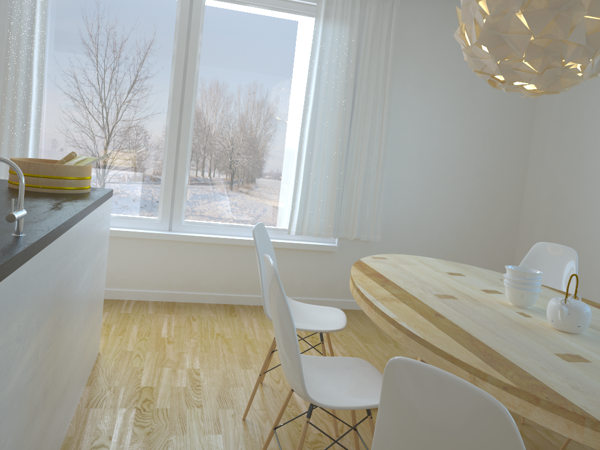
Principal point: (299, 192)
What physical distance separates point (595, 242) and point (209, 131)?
3.04 m

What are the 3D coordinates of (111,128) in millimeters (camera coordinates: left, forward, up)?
(1443, 3959, 490)

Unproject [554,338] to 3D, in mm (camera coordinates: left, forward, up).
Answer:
(-879, 1791, -507)

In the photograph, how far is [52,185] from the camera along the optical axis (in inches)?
97.2

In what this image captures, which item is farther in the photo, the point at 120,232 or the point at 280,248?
the point at 280,248

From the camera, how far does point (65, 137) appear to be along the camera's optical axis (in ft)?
12.8

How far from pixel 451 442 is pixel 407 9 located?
3927 mm

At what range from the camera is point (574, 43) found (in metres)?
1.78

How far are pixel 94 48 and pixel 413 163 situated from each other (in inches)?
106

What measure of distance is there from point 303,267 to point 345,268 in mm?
361

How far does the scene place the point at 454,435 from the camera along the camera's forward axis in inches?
36.7

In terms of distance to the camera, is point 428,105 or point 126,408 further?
point 428,105

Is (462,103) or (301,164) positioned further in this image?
(462,103)

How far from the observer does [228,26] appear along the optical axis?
4077 mm

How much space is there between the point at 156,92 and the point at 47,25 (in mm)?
893

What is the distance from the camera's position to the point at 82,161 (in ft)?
9.09

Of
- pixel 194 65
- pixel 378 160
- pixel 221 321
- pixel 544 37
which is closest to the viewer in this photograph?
pixel 544 37

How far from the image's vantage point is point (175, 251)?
13.3 feet

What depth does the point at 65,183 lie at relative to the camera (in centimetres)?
250

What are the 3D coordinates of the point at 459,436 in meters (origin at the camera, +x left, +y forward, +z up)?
(-0.28, 0.93, -0.44)

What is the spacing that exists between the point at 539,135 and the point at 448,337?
344cm

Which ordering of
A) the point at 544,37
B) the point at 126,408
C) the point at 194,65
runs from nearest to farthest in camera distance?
1. the point at 544,37
2. the point at 126,408
3. the point at 194,65

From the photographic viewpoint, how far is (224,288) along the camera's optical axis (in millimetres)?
4175
